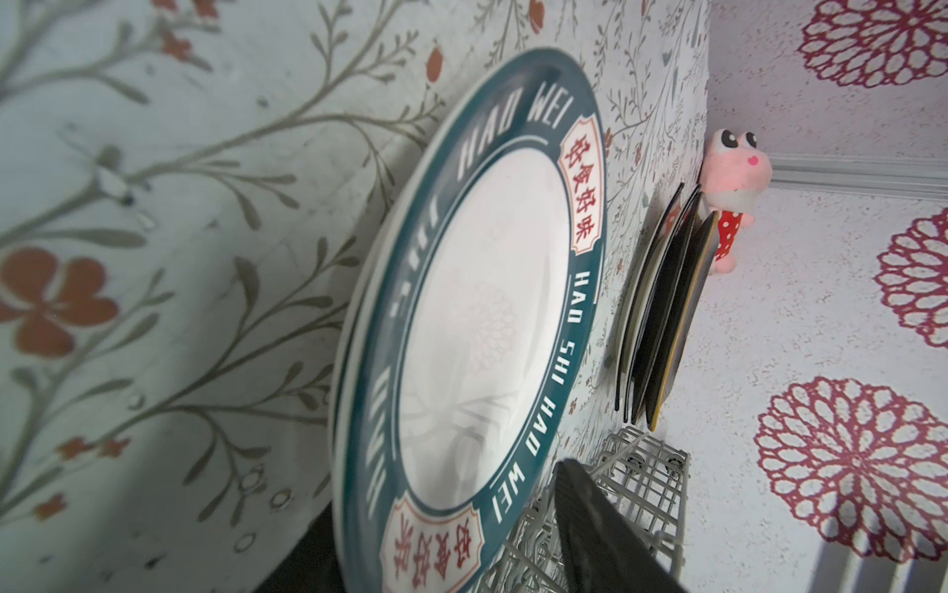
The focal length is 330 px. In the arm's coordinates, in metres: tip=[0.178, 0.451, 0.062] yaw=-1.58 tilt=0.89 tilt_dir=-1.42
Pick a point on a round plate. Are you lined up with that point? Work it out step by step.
Round plate: at (475, 322)
Where the gripper would land, going straight down: (404, 431)
Error right in the image ≈ 0.039 m
Error up in the image ≈ 0.023 m
Image right, in the arm's axes = (cos(yaw), sin(yaw)) = (cos(-1.58), sin(-1.58)) = (-0.009, -1.000)
Image up, in the arm's axes = (-sin(yaw), cos(yaw)) = (1.000, -0.009)
Move = error right × image right + error up × image up = 0.039 × (-0.009, -1.000) + 0.023 × (1.000, -0.009) = (0.023, -0.039) m
Target = tip + move = (0.178, 0.451) + (0.023, -0.039) = (0.201, 0.412) m
Length of the move = √(0.023² + (-0.039)²) = 0.045 m
Lined up (within 0.02 m)? 0.045 ≥ 0.02, so no
